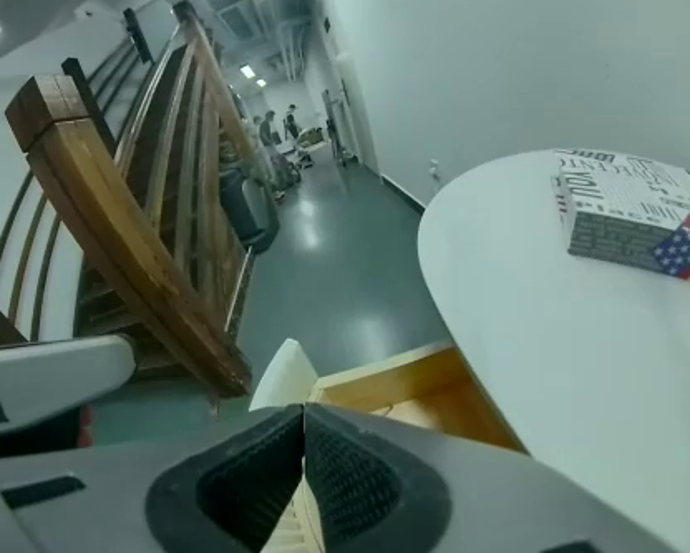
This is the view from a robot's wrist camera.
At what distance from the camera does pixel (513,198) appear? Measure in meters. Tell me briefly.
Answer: The camera is separated from pixel (513,198) by 0.25 m.
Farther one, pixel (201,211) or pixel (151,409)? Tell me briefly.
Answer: Comparing how far pixel (201,211) and pixel (151,409) are from the camera, the farther is pixel (201,211).
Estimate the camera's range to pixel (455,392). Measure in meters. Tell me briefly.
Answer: Pixel (455,392) is at a depth of 0.33 m.
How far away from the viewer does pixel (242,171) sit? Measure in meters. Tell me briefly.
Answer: The z-distance from the camera to pixel (242,171) is 1.78 m.
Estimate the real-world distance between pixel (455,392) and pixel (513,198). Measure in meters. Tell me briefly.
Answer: The 3D distance between pixel (455,392) and pixel (513,198) comes to 0.26 m.
